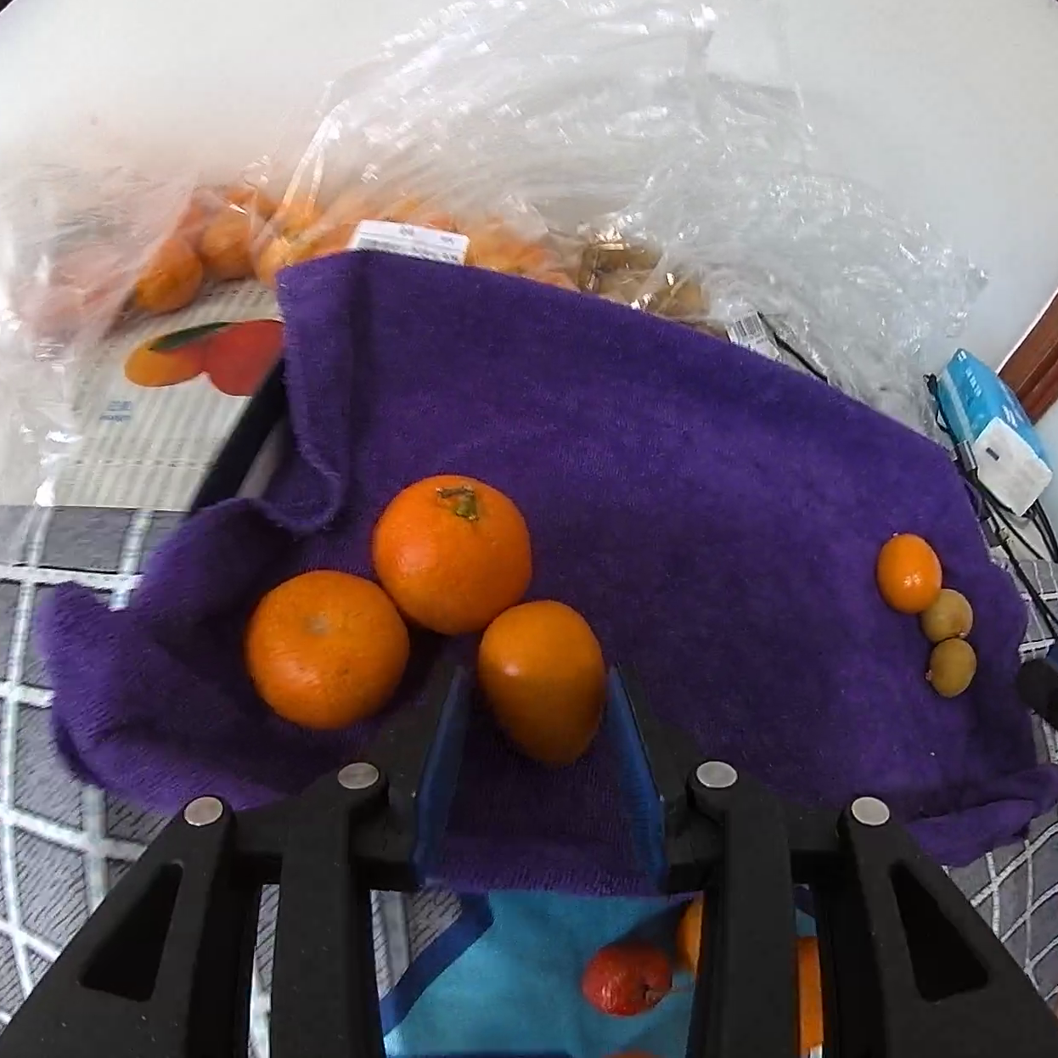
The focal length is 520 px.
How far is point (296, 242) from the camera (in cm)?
20.1
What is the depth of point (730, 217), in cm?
23.7
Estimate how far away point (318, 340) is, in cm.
15.7
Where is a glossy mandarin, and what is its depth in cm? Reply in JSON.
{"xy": [543, 681], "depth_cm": 10.9}
